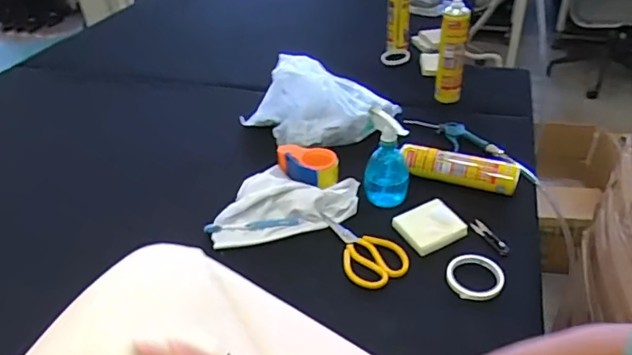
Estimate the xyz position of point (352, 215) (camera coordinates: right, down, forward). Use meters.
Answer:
(0.072, 0.074, 0.995)

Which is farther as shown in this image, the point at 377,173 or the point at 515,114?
the point at 515,114

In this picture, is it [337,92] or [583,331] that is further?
[337,92]

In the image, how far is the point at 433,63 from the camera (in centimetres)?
145.4

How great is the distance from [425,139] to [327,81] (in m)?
0.281

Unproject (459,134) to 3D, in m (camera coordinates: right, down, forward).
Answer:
(0.342, -0.102, 1.200)

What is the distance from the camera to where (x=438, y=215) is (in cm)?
95.7

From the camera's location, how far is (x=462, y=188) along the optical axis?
3.467 ft

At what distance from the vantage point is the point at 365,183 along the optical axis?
3.368 feet

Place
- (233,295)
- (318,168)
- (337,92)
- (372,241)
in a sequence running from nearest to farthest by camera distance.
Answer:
(233,295), (372,241), (318,168), (337,92)

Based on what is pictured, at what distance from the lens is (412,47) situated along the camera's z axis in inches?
62.61

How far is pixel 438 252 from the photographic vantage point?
91.1 centimetres

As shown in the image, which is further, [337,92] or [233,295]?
[337,92]

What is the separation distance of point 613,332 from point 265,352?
0.322m

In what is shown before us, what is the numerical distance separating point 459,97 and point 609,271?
0.570 meters

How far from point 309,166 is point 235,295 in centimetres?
51.5

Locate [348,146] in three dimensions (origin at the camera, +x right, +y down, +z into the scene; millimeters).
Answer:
(77, -73, 1192)

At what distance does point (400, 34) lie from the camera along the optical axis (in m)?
1.605

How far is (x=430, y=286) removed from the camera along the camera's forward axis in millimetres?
878

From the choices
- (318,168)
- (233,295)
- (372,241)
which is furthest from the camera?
(318,168)

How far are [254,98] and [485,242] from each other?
81.0 cm

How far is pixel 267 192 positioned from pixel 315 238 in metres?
0.134

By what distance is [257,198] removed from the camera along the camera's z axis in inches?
39.09
